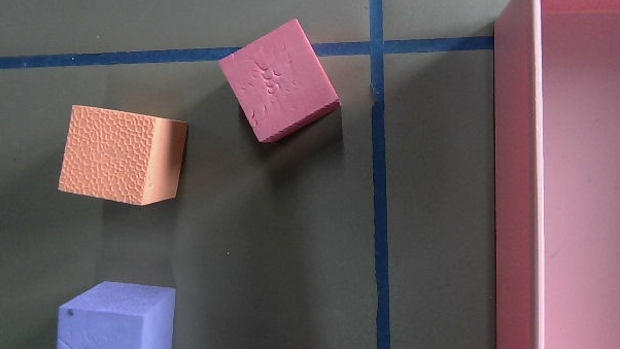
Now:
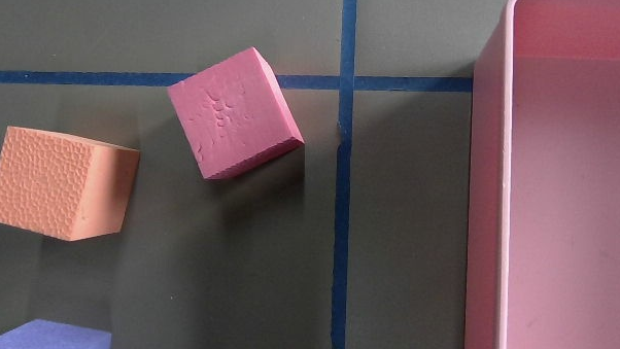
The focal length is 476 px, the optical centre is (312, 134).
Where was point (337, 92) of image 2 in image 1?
[368, 56]
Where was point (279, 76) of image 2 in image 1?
[314, 45]
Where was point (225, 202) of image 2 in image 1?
[270, 164]
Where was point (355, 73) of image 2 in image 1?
[384, 38]
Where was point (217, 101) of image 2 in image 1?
[266, 70]
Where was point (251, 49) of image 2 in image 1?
[294, 21]
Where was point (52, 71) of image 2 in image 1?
[97, 52]
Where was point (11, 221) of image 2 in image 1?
[85, 191]
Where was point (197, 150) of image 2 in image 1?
[251, 117]
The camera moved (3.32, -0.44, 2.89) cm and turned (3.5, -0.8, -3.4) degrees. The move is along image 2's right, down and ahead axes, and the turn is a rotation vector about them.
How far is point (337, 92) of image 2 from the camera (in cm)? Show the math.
Same point in image 1: (368, 56)
Lens distortion: small
With the camera's turn undone = (368, 56) rotated by (-3.5, 0.8, 3.4) degrees = (378, 89)
Disparity in x = 378 - 337 = 41 px
Pixels from centre = 378 - 312 = 66 px
Depth = (focal length · move right - pixels from centre · move ahead) / disparity = (476 · 3.32 - 66 · 2.89) / 41 = (1580.32 - 190.74) / 41 = 1389.58 / 41 = 33.9 cm
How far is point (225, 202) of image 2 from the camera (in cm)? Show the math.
Same point in image 1: (270, 164)
Lens distortion: small
With the camera's turn undone = (270, 164) rotated by (-3.5, 0.8, 3.4) degrees = (274, 191)
Disparity in x = 274 - 225 = 49 px
Pixels from centre = 274 - 312 = -38 px
Depth = (focal length · move right - pixels from centre · move ahead) / disparity = (476 · 3.32 - (-38) · 2.89) / 49 = (1580.32 - (-109.82)) / 49 = 1690.14 / 49 = 34.5 cm
